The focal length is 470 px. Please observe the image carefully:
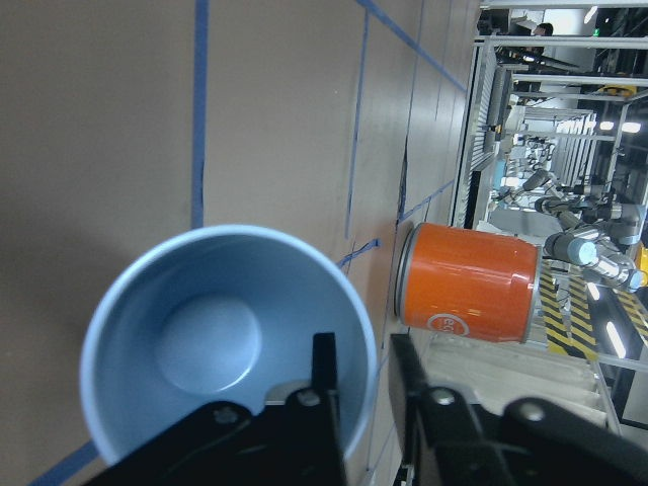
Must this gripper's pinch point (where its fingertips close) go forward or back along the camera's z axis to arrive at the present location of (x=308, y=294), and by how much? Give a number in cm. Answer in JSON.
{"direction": "forward", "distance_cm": 2.3}

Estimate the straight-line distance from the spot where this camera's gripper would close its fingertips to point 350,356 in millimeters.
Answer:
9

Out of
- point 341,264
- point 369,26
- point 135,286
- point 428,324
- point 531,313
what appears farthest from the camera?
point 428,324

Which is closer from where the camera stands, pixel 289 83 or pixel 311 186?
pixel 289 83

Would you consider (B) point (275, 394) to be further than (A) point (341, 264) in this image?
No

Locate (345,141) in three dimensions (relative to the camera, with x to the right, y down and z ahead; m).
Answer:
(0.012, -0.089, 0.420)

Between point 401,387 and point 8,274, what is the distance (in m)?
0.125

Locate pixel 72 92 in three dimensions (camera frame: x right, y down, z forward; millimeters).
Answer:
(-87, -50, 158)

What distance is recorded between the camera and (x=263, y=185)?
29.3cm

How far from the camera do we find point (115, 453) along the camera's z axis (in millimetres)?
129

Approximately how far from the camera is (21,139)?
14.4cm

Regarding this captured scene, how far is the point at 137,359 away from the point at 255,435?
0.084 meters

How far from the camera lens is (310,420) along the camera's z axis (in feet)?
0.335

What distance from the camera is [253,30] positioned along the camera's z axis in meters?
0.252

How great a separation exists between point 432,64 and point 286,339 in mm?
646

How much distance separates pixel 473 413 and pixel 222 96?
0.192m

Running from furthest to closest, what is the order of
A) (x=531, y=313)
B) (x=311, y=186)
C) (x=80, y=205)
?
(x=531, y=313) → (x=311, y=186) → (x=80, y=205)

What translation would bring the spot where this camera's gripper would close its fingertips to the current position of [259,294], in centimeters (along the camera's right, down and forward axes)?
(-4.2, -1.7, 3.9)

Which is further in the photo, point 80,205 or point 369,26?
point 369,26

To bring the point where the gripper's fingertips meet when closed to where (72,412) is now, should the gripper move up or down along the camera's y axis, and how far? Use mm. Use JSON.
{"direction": "down", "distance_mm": 27}

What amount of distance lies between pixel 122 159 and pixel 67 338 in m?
0.070

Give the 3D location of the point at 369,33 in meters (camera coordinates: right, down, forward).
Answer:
(0.033, -0.187, 0.427)

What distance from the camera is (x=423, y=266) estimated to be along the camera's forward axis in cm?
72.9

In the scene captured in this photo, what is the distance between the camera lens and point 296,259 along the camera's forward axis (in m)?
0.167

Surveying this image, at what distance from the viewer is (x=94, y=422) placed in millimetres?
127

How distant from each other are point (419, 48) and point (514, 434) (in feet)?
2.018

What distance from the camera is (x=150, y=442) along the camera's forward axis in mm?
96
